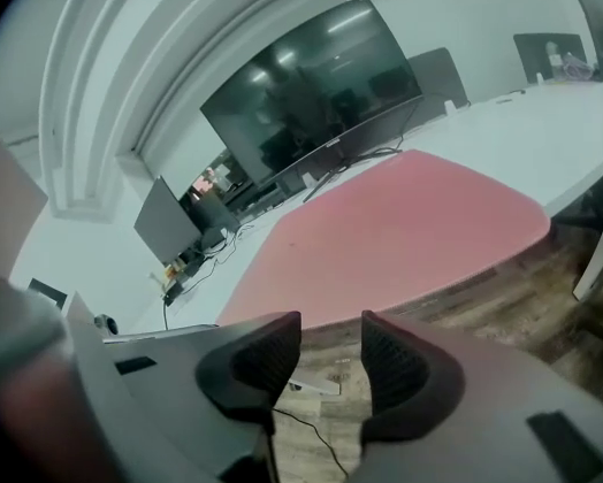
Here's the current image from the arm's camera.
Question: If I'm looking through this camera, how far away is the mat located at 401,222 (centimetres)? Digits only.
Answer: 19.3

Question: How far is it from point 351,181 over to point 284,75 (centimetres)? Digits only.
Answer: 37.4

